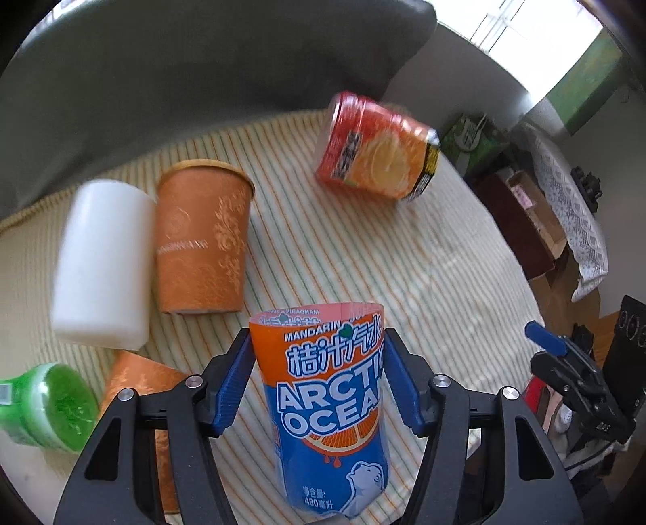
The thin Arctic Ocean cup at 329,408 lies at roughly 8.6 cm from the camera.
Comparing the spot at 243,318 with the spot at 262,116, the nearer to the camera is the spot at 243,318.
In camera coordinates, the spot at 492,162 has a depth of 57.1 cm.
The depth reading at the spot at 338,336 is 8.9 cm.
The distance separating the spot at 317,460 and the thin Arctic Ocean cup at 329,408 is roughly 2.8 cm.
